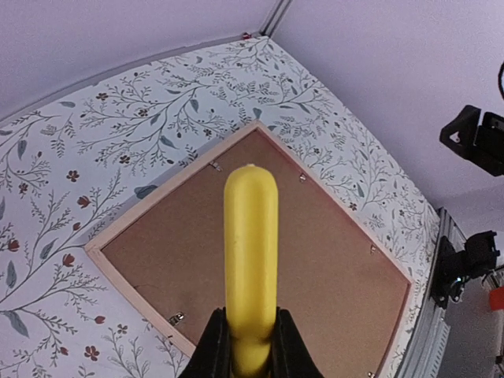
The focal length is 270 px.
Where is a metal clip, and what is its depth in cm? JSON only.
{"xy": [177, 318], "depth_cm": 25.7}
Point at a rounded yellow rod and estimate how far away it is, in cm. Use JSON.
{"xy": [250, 192], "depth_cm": 7.9}
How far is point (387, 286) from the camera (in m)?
0.40
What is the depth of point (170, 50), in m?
0.48
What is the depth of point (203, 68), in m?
0.49
